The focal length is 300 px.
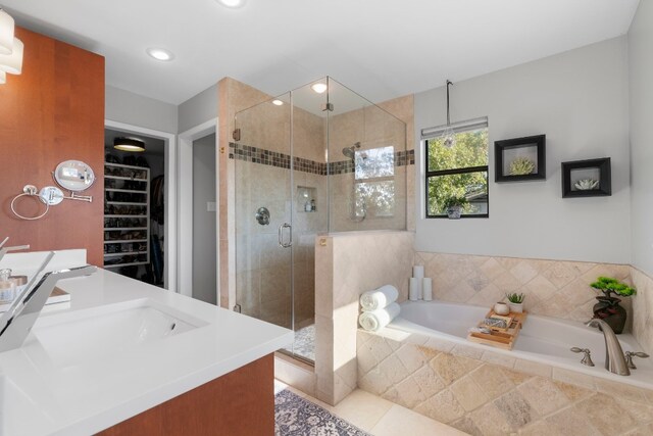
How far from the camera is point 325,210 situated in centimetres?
246

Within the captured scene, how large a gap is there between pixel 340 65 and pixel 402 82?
64 centimetres

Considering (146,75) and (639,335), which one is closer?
(639,335)

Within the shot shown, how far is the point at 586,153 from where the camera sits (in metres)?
2.18

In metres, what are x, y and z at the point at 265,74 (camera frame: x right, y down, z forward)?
(-0.52, -1.24, 2.62)

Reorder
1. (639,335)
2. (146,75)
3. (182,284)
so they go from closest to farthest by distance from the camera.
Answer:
(639,335), (146,75), (182,284)

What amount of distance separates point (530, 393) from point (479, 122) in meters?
2.05

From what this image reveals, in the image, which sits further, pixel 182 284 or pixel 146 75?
pixel 182 284

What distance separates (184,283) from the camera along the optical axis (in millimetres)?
3111

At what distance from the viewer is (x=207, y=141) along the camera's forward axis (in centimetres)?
344

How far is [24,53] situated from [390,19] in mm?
2228

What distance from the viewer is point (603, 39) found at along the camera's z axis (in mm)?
2109

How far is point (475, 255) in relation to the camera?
8.71 feet

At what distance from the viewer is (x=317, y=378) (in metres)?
2.10

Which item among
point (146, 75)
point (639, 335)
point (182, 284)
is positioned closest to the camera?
point (639, 335)

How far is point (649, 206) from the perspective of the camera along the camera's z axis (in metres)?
1.65

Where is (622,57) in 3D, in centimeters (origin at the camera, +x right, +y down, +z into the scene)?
(201, -108, 206)

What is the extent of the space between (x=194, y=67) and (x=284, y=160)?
103 cm

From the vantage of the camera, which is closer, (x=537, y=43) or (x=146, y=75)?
(x=537, y=43)

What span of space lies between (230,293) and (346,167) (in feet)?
4.93

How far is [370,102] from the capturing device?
2.91 metres

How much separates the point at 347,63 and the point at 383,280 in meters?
1.76

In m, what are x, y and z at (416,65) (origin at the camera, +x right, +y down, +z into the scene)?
(0.72, -1.22, 2.45)
